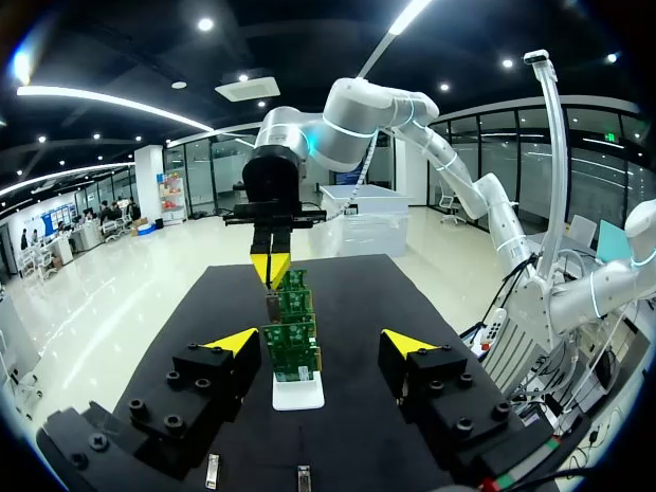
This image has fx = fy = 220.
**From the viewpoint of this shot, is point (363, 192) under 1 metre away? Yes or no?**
No

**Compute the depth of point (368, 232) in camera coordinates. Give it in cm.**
252.0 centimetres

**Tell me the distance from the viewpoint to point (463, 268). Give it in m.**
2.342 metres

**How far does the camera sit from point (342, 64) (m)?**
2.451 metres

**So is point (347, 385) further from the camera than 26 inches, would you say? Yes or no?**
No

